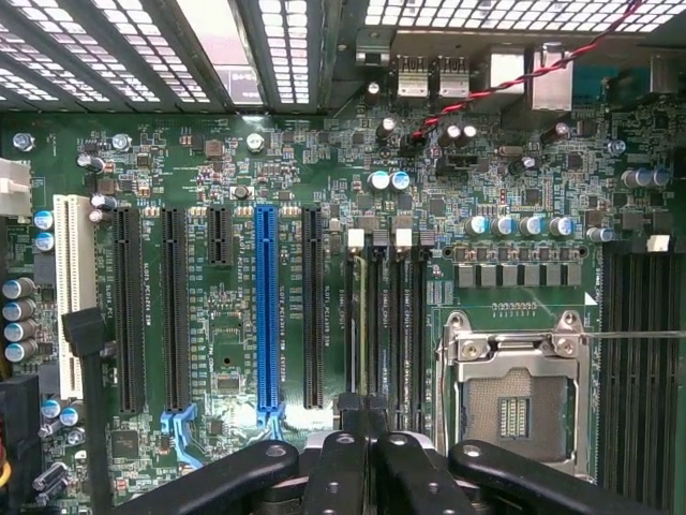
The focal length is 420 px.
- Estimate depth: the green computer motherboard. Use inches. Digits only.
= 7
